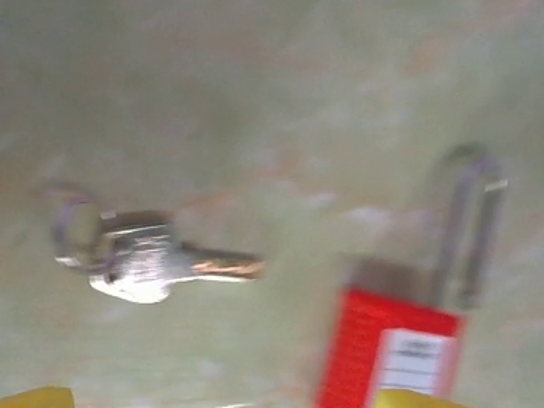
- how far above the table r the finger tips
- 7.1 cm
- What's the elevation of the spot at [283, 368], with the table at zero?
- 0.0 cm
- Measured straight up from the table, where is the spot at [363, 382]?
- 1.9 cm
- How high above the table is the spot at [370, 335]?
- 1.8 cm
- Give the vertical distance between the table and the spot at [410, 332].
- 2.1 cm
